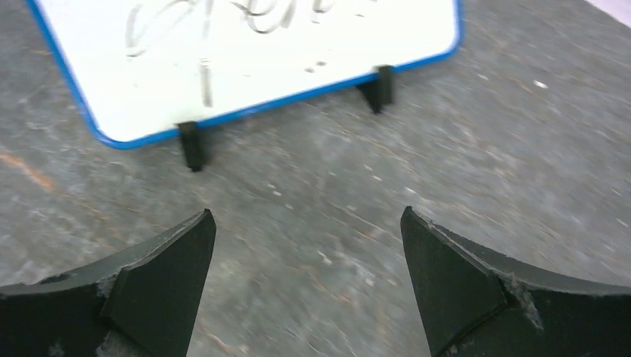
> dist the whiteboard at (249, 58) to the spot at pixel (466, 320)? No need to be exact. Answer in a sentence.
That's roughly 211 millimetres.
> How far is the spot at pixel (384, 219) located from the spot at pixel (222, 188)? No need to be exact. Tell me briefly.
About 121 millimetres.
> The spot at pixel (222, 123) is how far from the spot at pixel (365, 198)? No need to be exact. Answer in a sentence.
It comes to 129 millimetres.
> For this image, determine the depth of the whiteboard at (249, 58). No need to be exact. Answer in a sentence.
It's about 234 millimetres away.
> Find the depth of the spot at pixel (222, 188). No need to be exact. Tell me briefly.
Approximately 241 millimetres.
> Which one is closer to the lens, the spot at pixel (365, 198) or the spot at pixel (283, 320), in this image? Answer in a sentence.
The spot at pixel (283, 320) is closer.
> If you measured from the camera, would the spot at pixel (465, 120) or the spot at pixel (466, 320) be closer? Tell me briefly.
Looks like the spot at pixel (466, 320).
